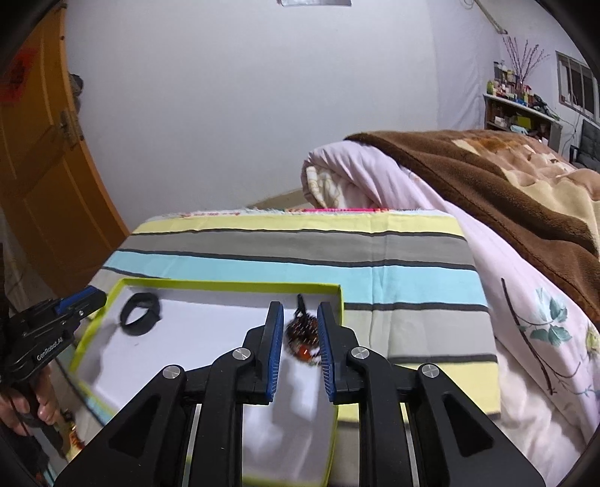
Not the pixel distance, the real one: how far is the spot at (454,82) from the spot at (169,97)? Answer in millimeters. Return JSON.
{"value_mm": 1866}
Not the pixel distance, the real one: how far is the spot at (372,298) from the spot at (183,349)? Answer in millimeters. Return JSON.
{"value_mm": 185}
Not the pixel distance, the real one: how far is the spot at (326,185) from the spot at (174,169)? Answer in millimeters. Return JSON.
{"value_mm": 937}
depth from camera for the spot at (454,82)
Answer in millimeters. Return JSON.
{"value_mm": 1049}
Given the spot at (183,349) and the spot at (174,169), return the one farther from the camera. Return JSON.
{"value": "spot at (174,169)"}
